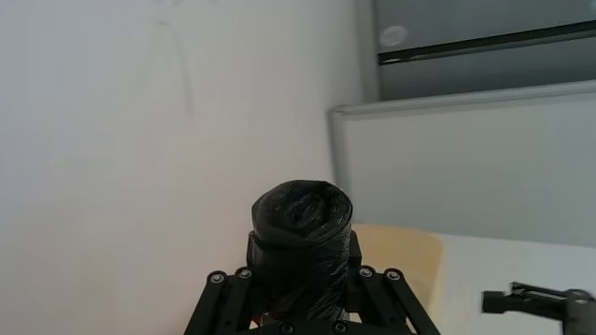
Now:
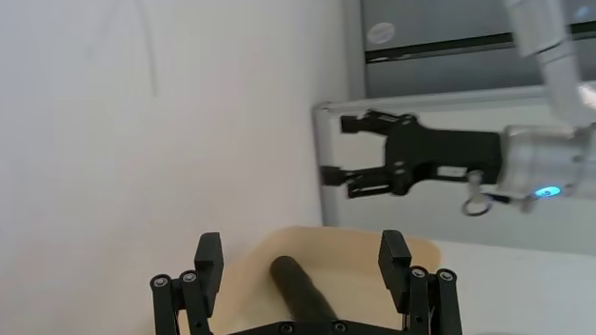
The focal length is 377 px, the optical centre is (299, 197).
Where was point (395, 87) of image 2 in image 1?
[408, 86]
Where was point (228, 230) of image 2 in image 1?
hidden
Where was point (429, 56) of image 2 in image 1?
[440, 56]
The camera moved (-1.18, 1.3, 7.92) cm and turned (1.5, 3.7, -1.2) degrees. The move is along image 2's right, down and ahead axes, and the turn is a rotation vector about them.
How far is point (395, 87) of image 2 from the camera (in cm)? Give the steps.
Same point in image 1: (408, 86)
Lens distortion: small
Corrected for the turn = (408, 86) rotated by (-1.5, -3.7, 1.2) degrees = (384, 100)
Disparity in y = 100 - 87 = 13 px
Pixels from centre = 100 - 197 = -97 px
Depth = (focal length × move down - pixels from centre × move ahead) / disparity = (377 × 1.3 - (-97) × 7.92) / 13 = (490.1 - (-768.24)) / 13 = 1258.34 / 13 = 96.8 cm
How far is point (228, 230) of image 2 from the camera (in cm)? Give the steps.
Same point in image 1: hidden, so can't triangulate
Depth ≈ 56.2 cm
